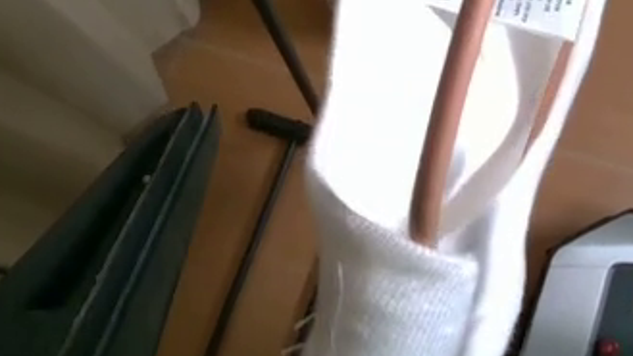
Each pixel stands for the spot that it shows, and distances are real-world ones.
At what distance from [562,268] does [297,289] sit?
1.804ft

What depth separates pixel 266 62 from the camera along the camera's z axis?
4.814 feet

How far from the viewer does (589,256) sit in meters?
0.969

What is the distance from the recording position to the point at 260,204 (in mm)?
1376

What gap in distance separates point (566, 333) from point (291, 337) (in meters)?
0.551

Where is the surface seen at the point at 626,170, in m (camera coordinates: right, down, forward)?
(0.657, -0.015, 1.252)

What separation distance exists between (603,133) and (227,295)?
2.844ft

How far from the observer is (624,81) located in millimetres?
1301

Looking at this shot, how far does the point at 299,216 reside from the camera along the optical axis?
134.8cm

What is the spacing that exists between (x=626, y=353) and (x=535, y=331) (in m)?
0.148

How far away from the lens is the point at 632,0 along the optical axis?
1343mm

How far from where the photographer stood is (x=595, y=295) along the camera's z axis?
96.5 centimetres

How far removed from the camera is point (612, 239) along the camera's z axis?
0.962m

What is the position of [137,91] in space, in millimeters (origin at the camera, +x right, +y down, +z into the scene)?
(-357, -178, 1320)

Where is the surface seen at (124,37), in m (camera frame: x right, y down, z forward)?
(-0.356, -0.266, 1.220)

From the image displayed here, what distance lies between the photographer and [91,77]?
1.187m
